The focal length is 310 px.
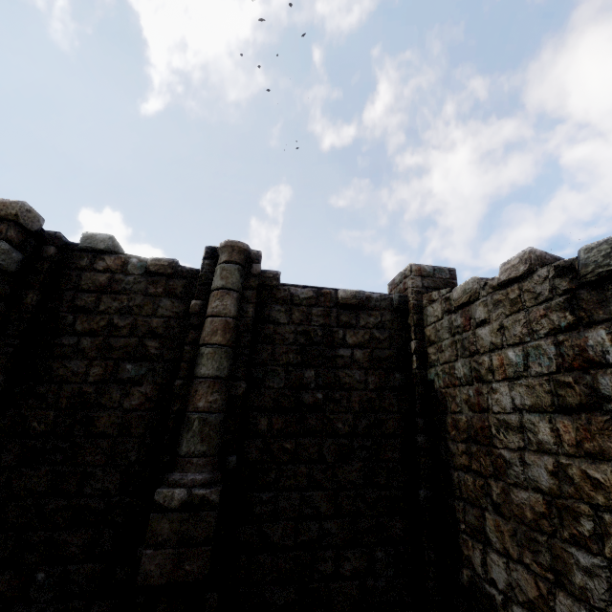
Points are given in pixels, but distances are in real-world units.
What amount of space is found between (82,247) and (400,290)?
24.7ft

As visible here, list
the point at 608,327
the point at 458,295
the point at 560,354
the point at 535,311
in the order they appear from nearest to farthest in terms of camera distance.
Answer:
the point at 608,327 < the point at 560,354 < the point at 535,311 < the point at 458,295

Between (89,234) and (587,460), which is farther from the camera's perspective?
(89,234)

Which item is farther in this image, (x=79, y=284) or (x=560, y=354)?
(x=79, y=284)

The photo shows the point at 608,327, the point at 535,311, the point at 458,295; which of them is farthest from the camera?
the point at 458,295

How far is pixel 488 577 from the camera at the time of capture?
4.55 metres

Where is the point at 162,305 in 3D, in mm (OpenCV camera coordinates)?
(-3136, -10, 6668)

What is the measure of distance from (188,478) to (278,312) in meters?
3.62

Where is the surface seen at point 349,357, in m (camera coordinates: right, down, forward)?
(0.99, 1.16, 6.96)

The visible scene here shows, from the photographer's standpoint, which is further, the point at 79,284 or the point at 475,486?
the point at 79,284

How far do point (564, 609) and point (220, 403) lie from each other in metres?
5.30

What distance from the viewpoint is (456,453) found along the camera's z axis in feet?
18.2

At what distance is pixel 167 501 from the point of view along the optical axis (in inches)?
190

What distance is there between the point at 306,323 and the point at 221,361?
2.13 metres

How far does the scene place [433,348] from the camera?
263 inches

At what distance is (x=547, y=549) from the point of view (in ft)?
12.2

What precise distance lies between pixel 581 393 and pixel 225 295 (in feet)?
19.0

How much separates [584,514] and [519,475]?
86cm

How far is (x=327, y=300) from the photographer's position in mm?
7348

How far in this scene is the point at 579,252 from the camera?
3.69 meters

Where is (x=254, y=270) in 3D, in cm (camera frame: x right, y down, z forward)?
(-117, -82, 698)

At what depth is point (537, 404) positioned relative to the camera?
13.4 ft

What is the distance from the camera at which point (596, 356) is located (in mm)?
3441
